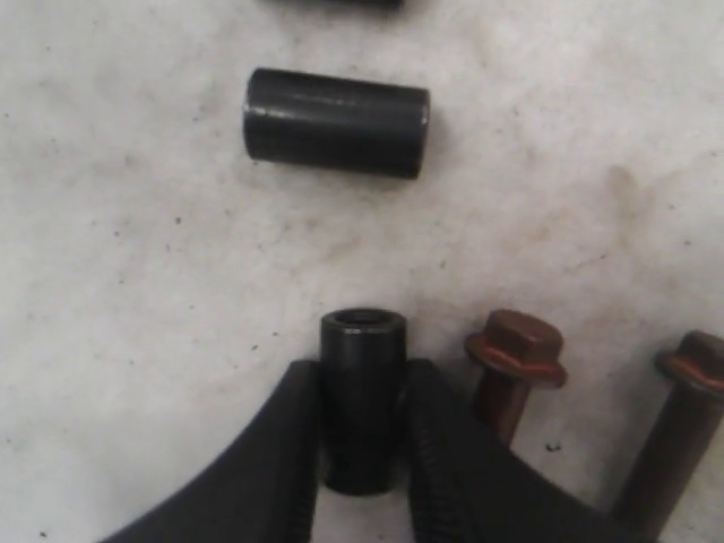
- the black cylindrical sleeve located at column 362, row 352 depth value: 4.1 inches.
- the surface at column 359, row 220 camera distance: 4.7 inches.
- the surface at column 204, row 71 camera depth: 4.6 inches.
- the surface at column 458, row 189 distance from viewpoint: 4.6 inches.
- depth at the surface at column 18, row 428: 5.1 inches.
